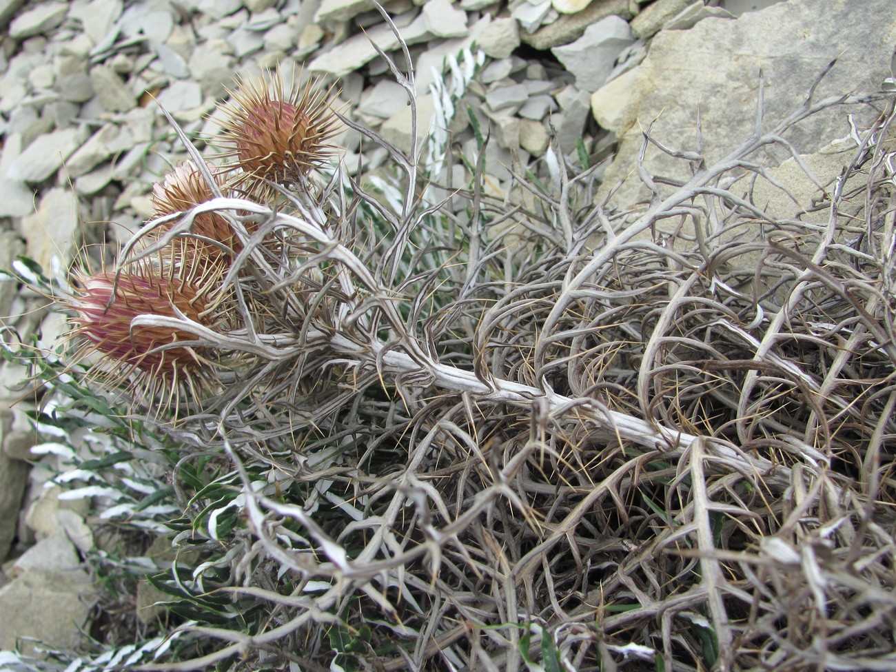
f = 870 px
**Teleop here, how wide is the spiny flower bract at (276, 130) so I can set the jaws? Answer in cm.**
3.6cm

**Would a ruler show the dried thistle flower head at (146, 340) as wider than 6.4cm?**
no

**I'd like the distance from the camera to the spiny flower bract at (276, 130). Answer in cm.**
26.8cm

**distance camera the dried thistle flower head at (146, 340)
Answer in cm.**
25.0cm

